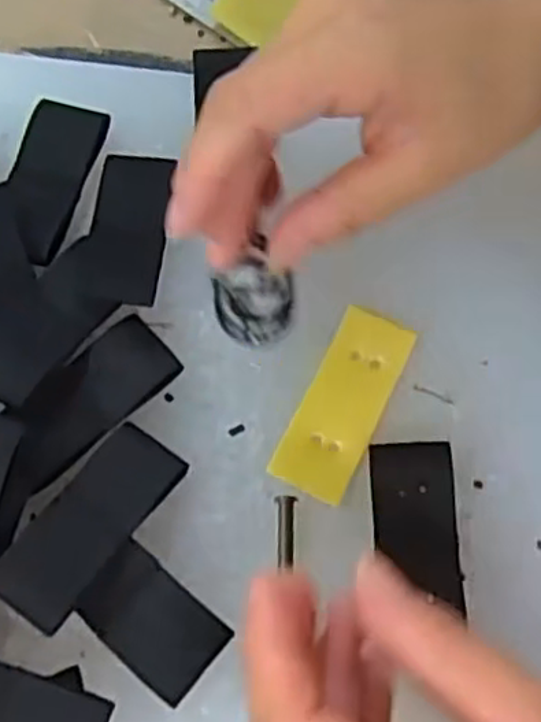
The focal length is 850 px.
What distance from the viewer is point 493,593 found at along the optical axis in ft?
0.850

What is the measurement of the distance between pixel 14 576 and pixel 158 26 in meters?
0.241

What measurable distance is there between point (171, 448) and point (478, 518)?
9.9 centimetres

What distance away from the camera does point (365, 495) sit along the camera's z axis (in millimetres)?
270

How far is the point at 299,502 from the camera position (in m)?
0.271

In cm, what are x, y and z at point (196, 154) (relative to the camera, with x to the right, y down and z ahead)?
(-2.0, -5.6, 22.5)

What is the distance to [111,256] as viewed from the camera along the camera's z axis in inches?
11.17

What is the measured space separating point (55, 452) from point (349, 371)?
0.095m

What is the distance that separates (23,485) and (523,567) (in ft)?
0.499

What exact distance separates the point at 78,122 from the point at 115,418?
111mm

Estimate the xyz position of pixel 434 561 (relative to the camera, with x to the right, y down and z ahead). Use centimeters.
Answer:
(5.0, 5.9, 26.2)

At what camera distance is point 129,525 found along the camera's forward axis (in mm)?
265

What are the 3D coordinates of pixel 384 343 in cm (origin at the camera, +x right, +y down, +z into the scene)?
(3.8, -0.7, 28.3)

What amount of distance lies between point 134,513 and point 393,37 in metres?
0.158

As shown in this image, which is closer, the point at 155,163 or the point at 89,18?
the point at 155,163

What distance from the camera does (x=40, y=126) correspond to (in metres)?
0.309

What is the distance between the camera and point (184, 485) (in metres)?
0.274

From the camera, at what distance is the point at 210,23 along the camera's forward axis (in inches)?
14.42

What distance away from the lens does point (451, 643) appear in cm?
20.6
